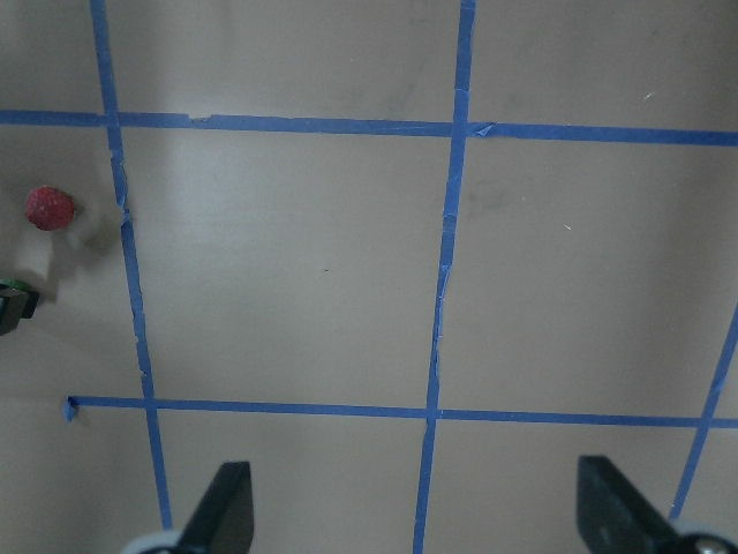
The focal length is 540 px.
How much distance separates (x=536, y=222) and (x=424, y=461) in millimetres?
232

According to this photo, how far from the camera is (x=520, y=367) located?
0.441 metres

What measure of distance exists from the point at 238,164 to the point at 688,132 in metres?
0.316

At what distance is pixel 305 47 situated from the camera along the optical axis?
0.354 metres

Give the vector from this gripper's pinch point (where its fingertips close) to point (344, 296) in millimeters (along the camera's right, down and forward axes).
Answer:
(-33, -44, 259)

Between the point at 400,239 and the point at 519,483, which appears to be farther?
the point at 519,483

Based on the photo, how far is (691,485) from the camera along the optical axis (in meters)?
0.483

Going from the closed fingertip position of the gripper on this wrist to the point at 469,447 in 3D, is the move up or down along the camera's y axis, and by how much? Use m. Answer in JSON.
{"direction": "down", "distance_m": 0.090}

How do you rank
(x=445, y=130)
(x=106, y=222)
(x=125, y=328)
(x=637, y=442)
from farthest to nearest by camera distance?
(x=637, y=442)
(x=125, y=328)
(x=106, y=222)
(x=445, y=130)

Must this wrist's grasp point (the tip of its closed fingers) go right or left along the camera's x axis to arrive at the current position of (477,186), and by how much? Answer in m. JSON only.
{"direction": "right", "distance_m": 0.065}

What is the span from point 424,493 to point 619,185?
0.313 meters

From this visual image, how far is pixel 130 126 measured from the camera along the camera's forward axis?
1.228 ft

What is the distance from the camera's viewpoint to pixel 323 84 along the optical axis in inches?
14.26

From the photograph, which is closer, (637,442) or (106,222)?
(106,222)

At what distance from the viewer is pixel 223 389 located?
454mm

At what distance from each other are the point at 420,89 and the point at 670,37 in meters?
0.165

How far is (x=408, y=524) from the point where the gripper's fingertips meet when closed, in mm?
388

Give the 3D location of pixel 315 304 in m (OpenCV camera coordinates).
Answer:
(-0.044, 0.020, 0.423)

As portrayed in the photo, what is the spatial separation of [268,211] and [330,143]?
6.8 centimetres

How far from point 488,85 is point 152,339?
0.323 m

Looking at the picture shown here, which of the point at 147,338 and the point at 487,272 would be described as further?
the point at 147,338

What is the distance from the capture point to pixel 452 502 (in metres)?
0.496

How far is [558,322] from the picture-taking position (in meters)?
0.425

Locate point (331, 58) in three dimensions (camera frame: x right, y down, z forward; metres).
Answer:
(-0.026, -0.147, 0.356)

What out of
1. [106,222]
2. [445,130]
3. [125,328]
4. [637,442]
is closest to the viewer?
[445,130]

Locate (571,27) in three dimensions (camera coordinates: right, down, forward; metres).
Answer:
(0.130, -0.163, 0.346)

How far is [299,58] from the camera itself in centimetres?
35.6
